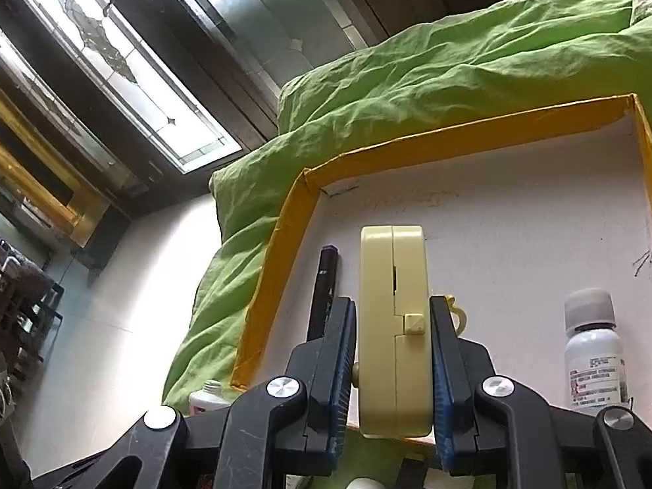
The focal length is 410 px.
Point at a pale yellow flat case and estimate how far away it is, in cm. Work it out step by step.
Location: (394, 330)
Edge pixels: (358, 333), (427, 331)
Span in the image = sqrt((427 - 358)**2 + (333 - 331)**2) = 69 px
Physical span ~ 1.8 cm
Depth = focal length * physical span / span in the image = 410 * 1.8 / 69 = 10.7 cm
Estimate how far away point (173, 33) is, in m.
1.194
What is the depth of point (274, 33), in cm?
115.4
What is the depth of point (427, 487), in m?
0.197
